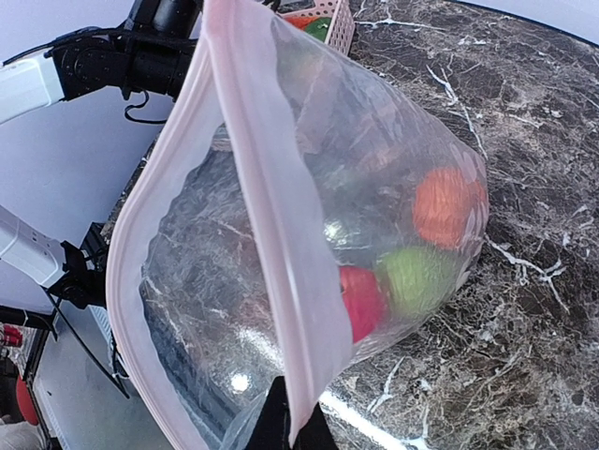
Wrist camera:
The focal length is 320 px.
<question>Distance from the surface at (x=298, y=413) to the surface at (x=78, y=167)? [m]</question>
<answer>0.687</answer>
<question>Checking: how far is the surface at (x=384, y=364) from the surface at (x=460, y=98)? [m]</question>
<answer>0.339</answer>
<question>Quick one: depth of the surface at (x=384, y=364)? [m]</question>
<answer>0.309</answer>
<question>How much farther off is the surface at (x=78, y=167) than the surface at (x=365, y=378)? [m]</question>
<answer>0.250</answer>
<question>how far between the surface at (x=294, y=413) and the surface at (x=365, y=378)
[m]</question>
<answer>0.280</answer>
